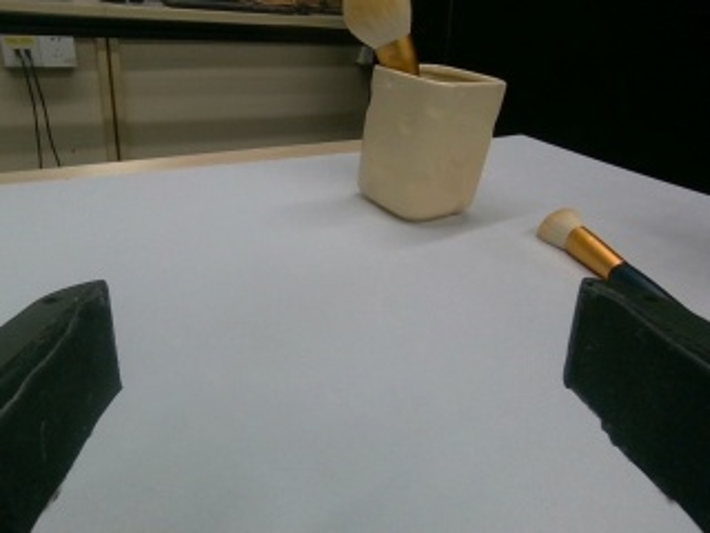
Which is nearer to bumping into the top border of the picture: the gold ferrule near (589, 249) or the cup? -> The cup
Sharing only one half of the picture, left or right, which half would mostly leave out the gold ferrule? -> Left
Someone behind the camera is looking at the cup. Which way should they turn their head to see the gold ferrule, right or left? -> Right
